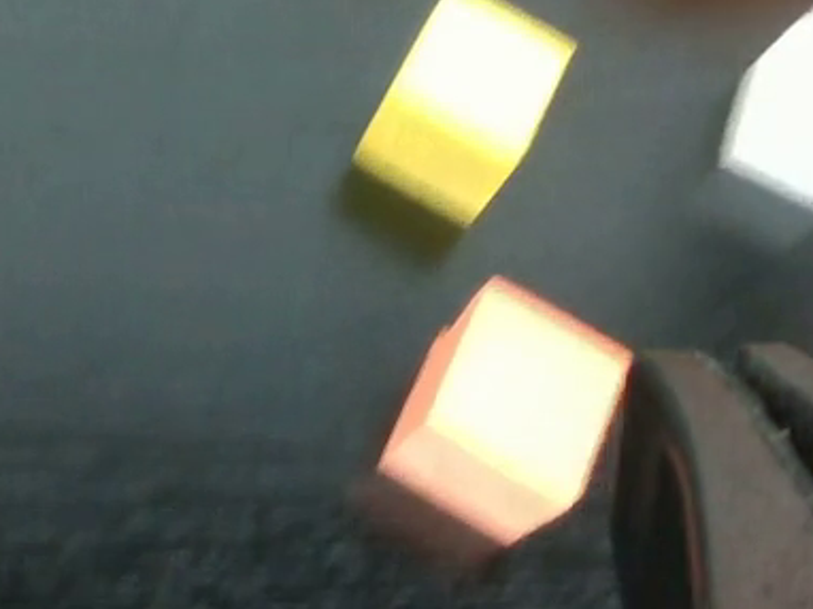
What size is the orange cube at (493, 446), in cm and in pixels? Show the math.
Actual size ≈ 5.9 cm
Opposite edges: (455, 523), (561, 311)
Size in pixels = √((561 - 455)² + (523 - 311)²) = 237 px
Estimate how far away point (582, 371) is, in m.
0.286
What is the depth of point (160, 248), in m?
0.329
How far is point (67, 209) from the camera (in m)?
0.329
